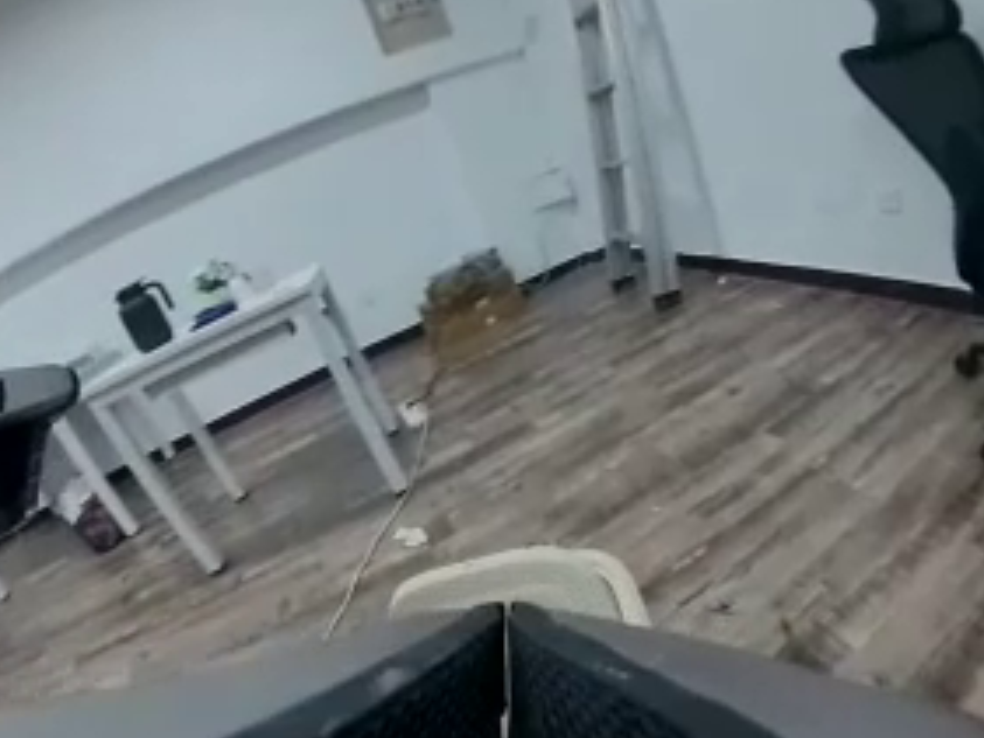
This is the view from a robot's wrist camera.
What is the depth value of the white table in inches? about 111.2 in
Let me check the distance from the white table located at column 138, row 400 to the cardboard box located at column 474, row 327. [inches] about 82.9 in
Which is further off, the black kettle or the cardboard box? the cardboard box
